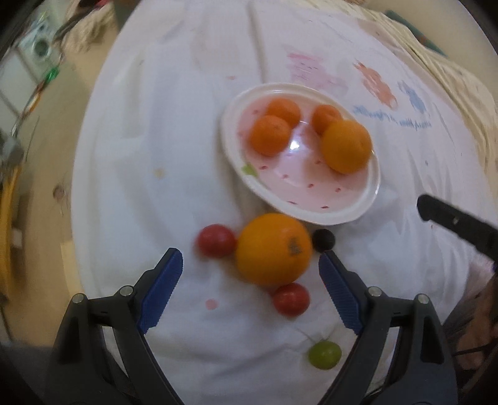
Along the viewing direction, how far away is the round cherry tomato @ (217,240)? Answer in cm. 14.8 centimetres
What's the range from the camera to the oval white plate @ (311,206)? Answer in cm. 18.9 centimetres
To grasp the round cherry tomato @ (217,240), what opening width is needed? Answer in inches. 1.3 inches
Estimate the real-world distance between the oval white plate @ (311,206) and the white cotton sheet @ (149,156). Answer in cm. 16.7 centimetres
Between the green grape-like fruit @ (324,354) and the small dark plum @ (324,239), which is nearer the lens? The green grape-like fruit
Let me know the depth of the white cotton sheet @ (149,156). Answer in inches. 6.4 inches
